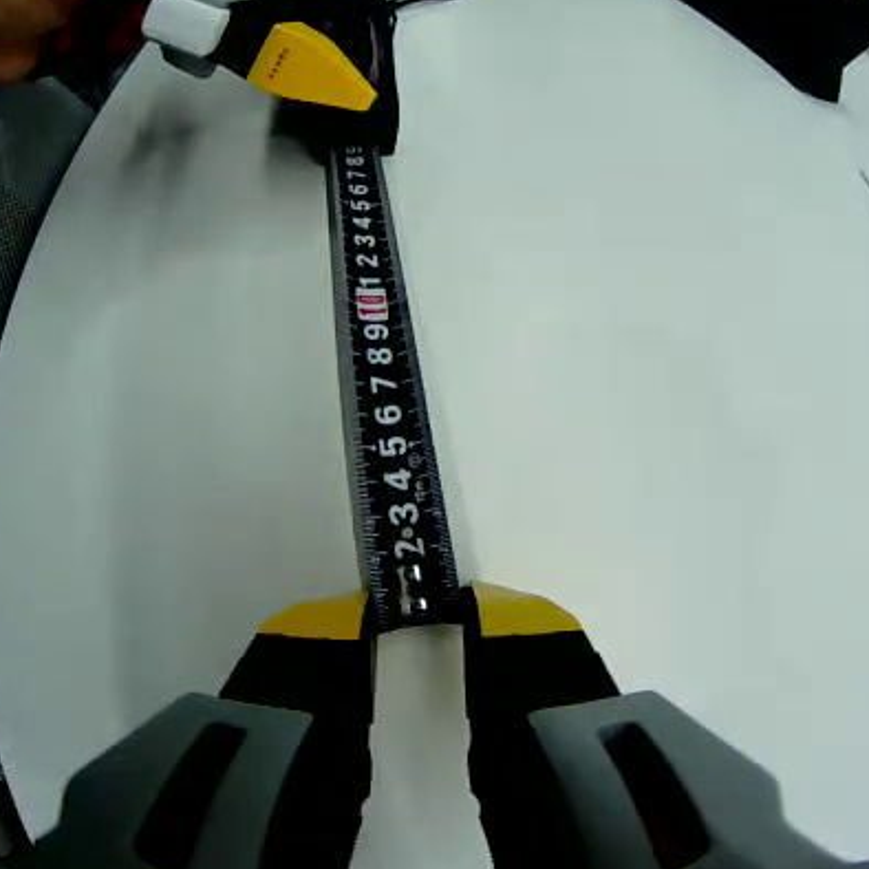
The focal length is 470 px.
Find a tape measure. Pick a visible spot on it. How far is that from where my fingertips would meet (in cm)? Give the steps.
Where the fingertips would meet: pixel (419, 583), depth ≈ 12.5 cm
Tape measure: pixel (395, 484), depth ≈ 12.6 cm
Forward = object depth - fingertip depth = 12.6 - 12.5 = 0.1 cm
Right of the fingertips ≈ -0.7 cm
Down from the fingertips ≈ -3.0 cm
Distance = sqrt(forward^2 + right^2 + down^2) = sqrt(0.1^2 + (-0.7)^2 + (-3.0)^2) = 3.1 cm
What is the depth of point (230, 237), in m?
0.190
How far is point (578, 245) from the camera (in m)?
0.176
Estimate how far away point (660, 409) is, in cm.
14.4
